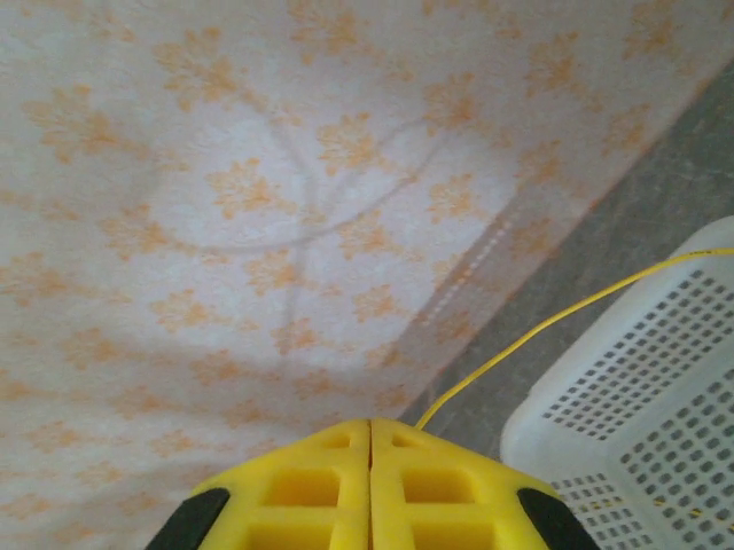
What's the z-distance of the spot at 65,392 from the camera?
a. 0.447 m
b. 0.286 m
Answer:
a.
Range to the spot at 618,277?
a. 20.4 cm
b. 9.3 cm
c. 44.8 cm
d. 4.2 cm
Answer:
c.
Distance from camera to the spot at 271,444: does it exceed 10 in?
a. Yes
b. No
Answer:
a.
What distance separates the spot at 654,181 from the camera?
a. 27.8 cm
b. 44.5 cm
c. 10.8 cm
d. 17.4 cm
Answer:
b.
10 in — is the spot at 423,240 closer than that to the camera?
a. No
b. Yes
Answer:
a.
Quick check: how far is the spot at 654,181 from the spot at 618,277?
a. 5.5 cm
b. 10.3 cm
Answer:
b.
